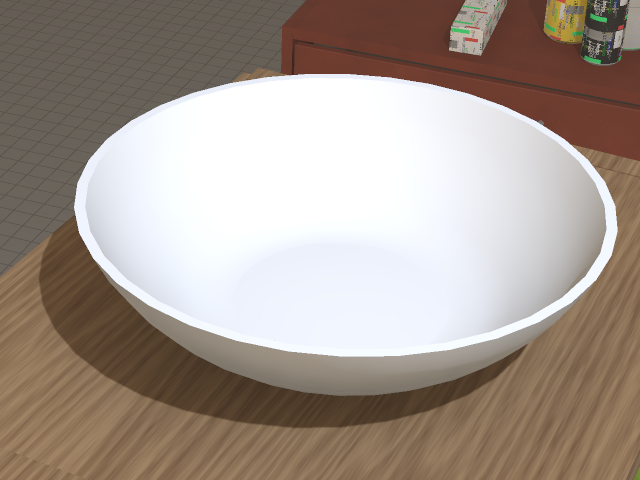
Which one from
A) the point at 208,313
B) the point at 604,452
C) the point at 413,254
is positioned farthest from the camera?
the point at 413,254

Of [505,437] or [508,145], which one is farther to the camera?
[508,145]

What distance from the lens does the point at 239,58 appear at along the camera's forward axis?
3.236m

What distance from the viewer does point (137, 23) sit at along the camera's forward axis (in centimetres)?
336.5

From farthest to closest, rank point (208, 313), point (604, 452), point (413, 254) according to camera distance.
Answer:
point (413, 254)
point (208, 313)
point (604, 452)

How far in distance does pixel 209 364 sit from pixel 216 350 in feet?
0.159

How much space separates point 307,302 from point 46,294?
0.254 ft

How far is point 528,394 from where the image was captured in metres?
0.421

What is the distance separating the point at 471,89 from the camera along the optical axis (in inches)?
78.64

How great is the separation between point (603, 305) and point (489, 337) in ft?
0.311

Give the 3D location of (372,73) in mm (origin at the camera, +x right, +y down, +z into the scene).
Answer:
(70, -221, 2037)

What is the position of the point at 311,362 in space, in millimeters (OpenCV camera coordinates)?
(-2, 30, 370)

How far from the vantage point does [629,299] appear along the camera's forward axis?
1.515 feet

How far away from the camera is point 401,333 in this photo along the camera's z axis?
436 millimetres

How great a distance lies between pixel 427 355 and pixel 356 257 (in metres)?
0.102

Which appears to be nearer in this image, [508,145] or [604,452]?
[604,452]

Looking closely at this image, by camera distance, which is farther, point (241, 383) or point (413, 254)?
point (413, 254)

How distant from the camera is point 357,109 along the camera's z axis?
1.611 ft

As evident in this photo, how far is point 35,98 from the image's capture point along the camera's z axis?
3053mm

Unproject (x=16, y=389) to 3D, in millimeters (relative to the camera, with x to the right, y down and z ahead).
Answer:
(-82, 40, 416)

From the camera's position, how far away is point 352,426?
407mm

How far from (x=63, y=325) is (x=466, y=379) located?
0.116 meters

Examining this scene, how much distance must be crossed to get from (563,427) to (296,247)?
10.7 cm
